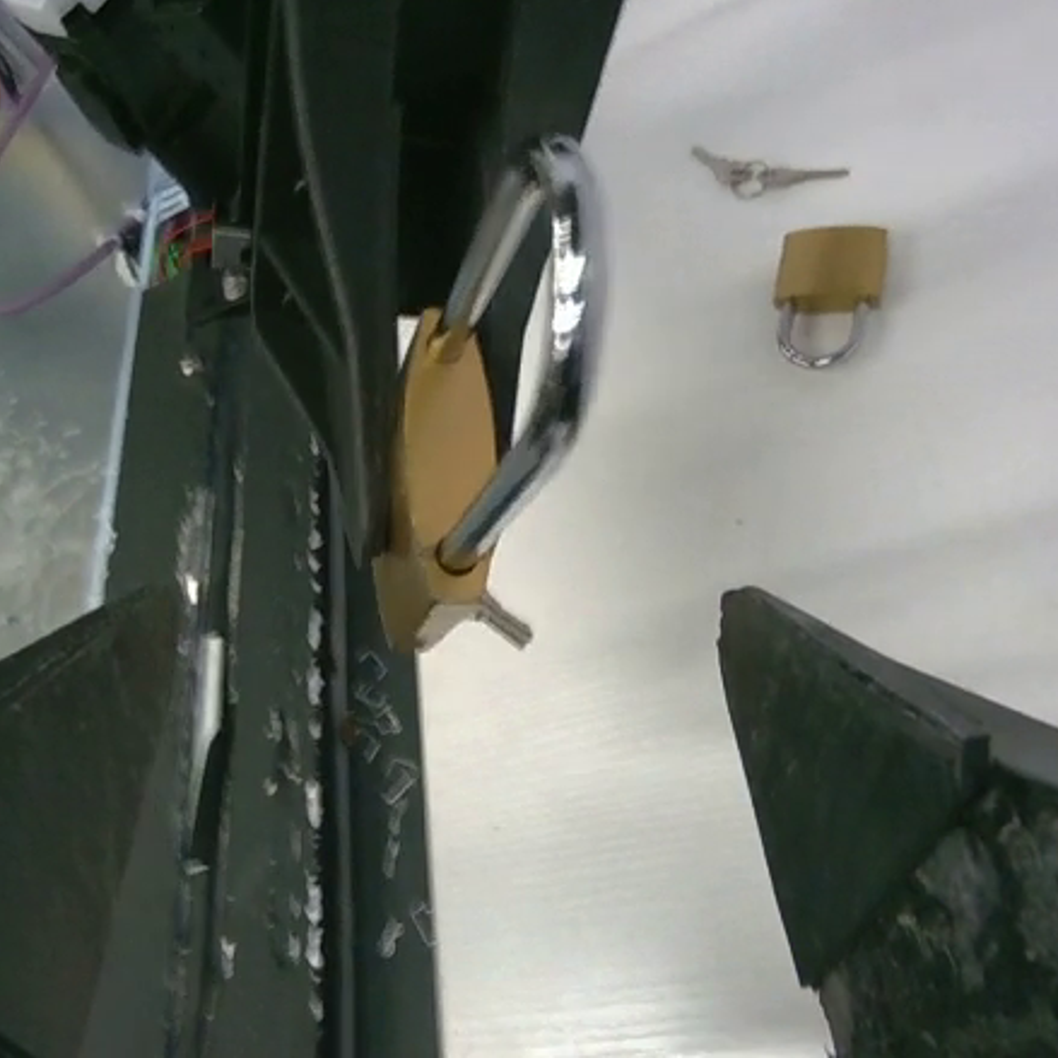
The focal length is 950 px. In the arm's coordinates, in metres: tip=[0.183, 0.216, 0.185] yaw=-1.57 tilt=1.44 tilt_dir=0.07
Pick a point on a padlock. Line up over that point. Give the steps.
Padlock: pixel (832, 273)
Spot straight below the gripper: (708, 830)
Offset right in the image ~ 0.075 m
Offset up in the image ~ 0.186 m
Image right, in the arm's axes = (cos(yaw), sin(yaw)) = (cos(-1.57), sin(-1.57)) = (0.001, -1.000)
Image up, in the arm's axes = (-sin(yaw), cos(yaw)) = (1.000, 0.001)
Move = offset right * image right + offset up * image up = 0.075 * (0.001, -1.000) + 0.186 * (1.000, 0.001) = (0.186, -0.075) m
New position = tip + move = (0.183, 0.216) + (0.186, -0.075) = (0.369, 0.141) m
Distance to move = sqrt(0.186**2 + (-0.075)**2) = 0.201 m
Lined up already (within 0.02 m)? 0.201 >= 0.02, so no
